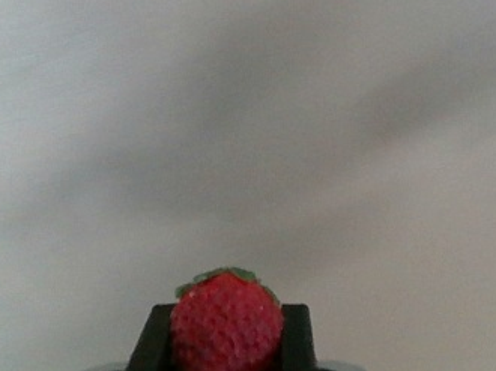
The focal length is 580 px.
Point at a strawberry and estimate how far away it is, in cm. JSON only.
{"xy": [226, 316], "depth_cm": 13.8}
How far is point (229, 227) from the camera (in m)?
0.255
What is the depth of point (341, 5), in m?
0.211
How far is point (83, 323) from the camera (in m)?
0.287
